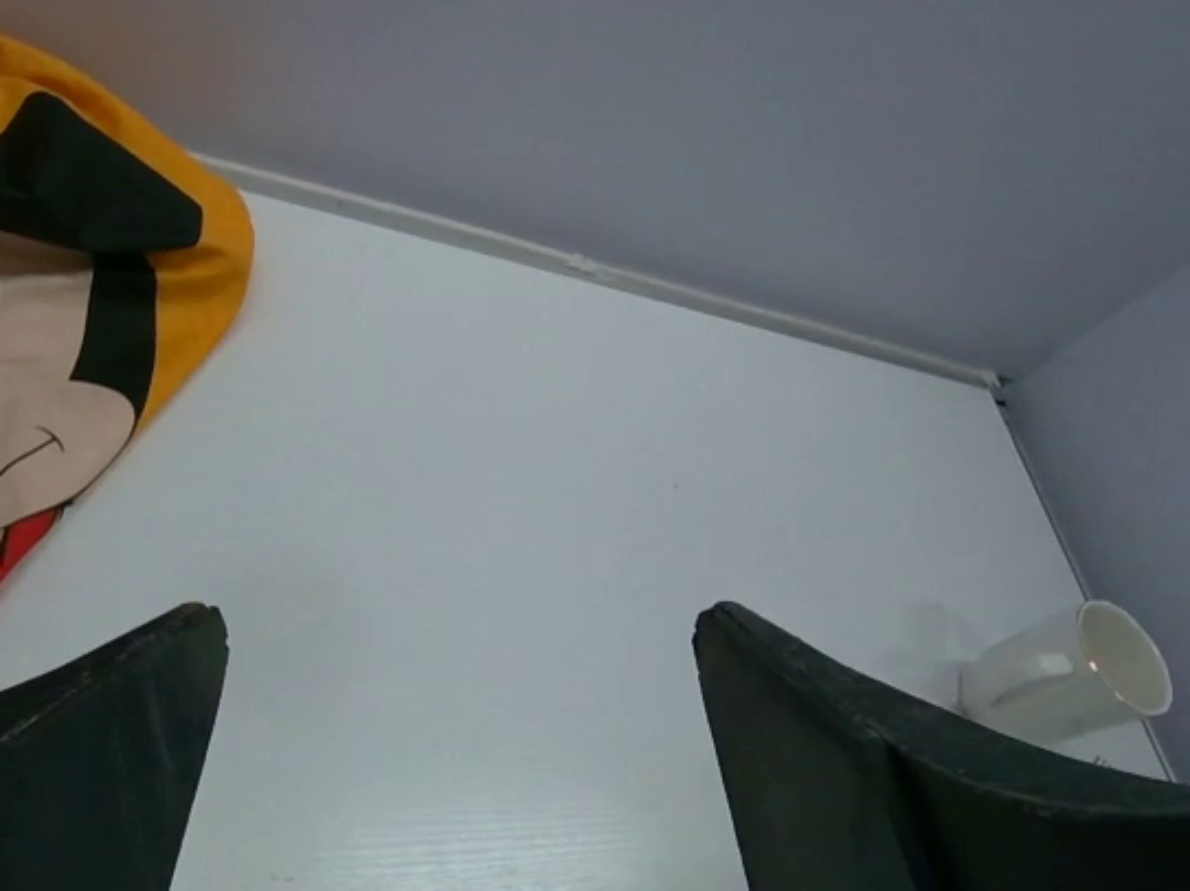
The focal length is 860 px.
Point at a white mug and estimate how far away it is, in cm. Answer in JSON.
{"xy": [1085, 670], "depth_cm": 56.4}
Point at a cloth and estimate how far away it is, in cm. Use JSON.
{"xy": [16, 264], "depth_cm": 46.9}
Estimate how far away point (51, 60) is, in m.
0.506
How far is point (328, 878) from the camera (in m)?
0.405
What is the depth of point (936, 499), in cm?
77.1
